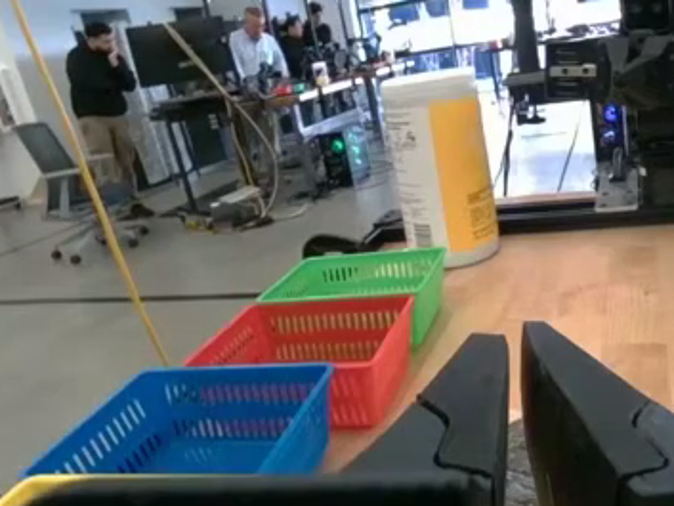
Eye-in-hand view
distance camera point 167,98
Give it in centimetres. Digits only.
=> 501.5
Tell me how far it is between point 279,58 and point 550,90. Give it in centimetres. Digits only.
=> 444.9
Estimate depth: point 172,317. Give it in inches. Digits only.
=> 123.4
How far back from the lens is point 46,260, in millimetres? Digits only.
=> 4862
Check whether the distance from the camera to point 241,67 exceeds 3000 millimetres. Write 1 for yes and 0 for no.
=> 1
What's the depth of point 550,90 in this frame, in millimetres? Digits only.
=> 573
